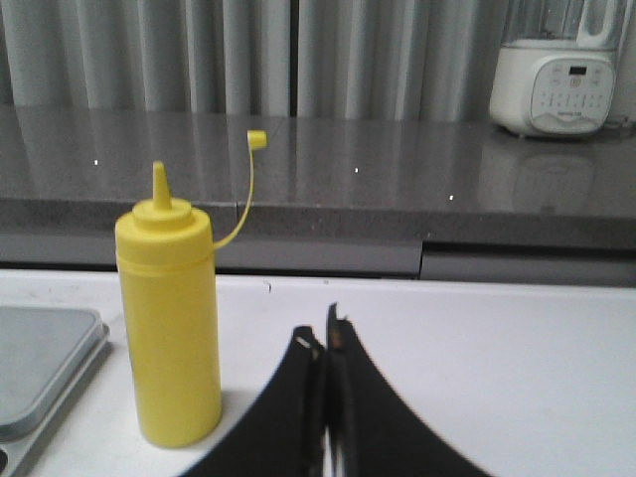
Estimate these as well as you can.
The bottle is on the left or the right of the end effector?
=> left
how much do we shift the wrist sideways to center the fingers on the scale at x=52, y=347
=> 8.7 inches left
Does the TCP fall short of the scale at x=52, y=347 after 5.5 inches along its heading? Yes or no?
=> yes
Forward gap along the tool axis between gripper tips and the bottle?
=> 7.4 inches
